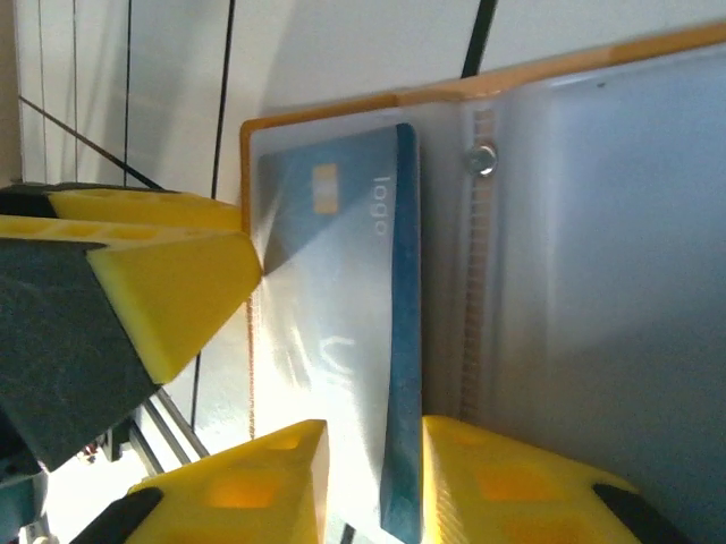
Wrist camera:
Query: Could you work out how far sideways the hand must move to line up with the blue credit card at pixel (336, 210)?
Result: Left 8 mm
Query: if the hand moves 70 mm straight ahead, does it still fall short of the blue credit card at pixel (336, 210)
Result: No
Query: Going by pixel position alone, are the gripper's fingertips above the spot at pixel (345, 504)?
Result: Yes
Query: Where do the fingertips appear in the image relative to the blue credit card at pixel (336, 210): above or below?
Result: Below
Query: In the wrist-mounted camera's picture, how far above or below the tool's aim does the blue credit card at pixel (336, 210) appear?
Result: Up 40 mm
